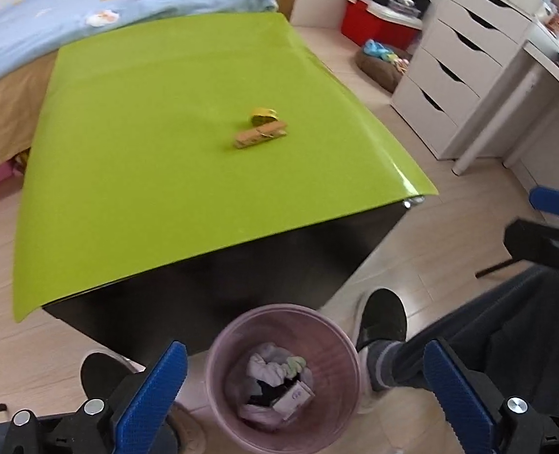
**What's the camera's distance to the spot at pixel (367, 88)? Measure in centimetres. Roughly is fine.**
122 centimetres

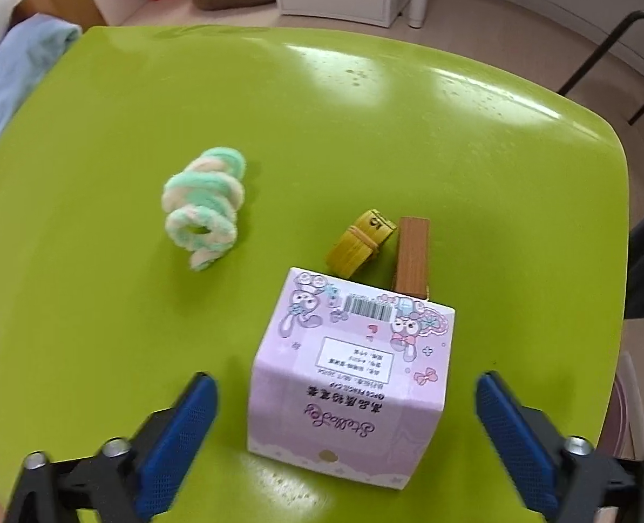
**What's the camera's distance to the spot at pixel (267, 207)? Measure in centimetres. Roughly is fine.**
15 centimetres

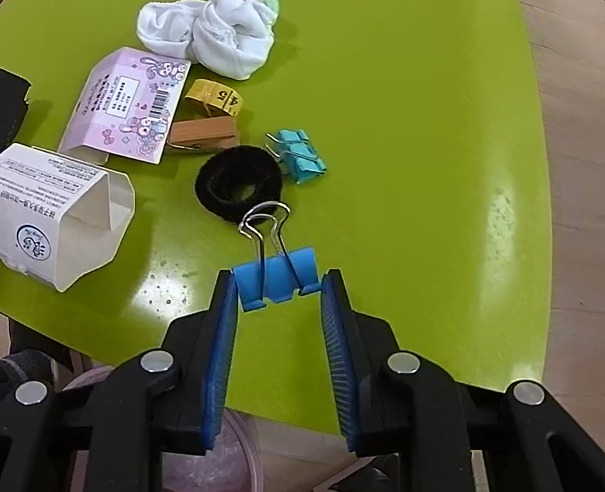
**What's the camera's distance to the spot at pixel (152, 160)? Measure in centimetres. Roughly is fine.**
19 centimetres

